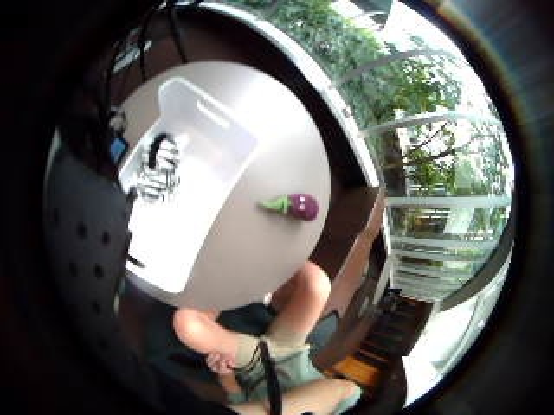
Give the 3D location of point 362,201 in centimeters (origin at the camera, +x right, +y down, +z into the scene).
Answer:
(80.8, 1.4, 116.7)

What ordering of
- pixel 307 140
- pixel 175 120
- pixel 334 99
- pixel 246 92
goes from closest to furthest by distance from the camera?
pixel 175 120
pixel 246 92
pixel 307 140
pixel 334 99

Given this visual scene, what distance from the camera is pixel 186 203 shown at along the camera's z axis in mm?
272

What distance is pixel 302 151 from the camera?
20.21 inches

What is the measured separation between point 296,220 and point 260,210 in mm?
161

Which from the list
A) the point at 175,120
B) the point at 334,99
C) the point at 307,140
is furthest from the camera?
the point at 334,99

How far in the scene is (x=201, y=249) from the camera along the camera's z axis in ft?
1.05

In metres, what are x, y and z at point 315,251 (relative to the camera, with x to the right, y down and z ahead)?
(0.295, 0.441, 1.050)

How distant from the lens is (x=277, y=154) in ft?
1.48

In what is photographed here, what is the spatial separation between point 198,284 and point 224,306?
0.13 metres

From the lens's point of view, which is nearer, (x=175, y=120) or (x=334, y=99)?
(x=175, y=120)

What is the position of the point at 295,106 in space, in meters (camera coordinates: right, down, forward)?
(0.060, -0.408, 0.488)

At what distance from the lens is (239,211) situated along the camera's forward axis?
38.6 centimetres

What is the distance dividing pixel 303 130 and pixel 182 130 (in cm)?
45.4

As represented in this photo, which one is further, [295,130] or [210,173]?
[295,130]

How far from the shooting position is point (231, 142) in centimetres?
29.7

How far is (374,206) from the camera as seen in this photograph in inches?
40.64

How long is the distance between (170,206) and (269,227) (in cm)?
30.1

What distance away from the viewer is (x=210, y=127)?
0.881ft

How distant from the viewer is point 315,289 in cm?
43.6

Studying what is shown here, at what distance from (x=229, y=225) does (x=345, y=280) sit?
3.110 feet

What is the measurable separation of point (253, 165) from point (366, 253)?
1204 millimetres
